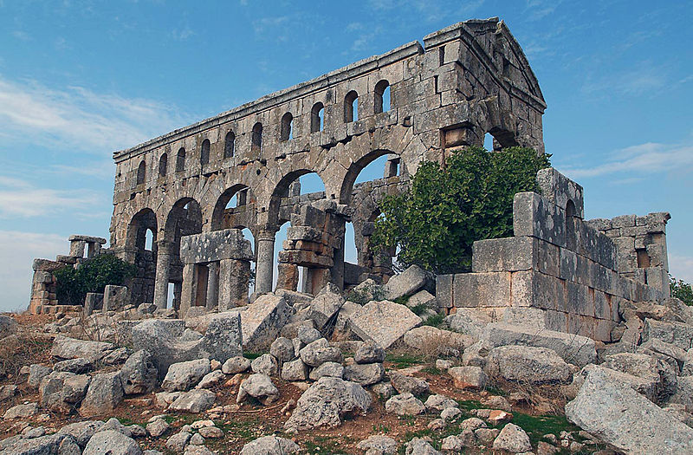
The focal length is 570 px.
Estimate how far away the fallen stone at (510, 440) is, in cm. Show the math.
Edges: (492, 445), (531, 445)
Physical span ≈ 31.5 cm
Span in the image = 531 - 492 = 39 px
Distance = focal length · physical span / span in the image = 570 · 31.5 / 39 = 460.4 cm
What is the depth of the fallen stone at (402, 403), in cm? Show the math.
Edges: (384, 406), (424, 405)
Physical span ≈ 37.6 cm
Span in the image = √((424 - 384)² + (406 - 405)²) = 40 px
Distance = focal length · physical span / span in the image = 570 · 37.6 / 40 = 535.8 cm
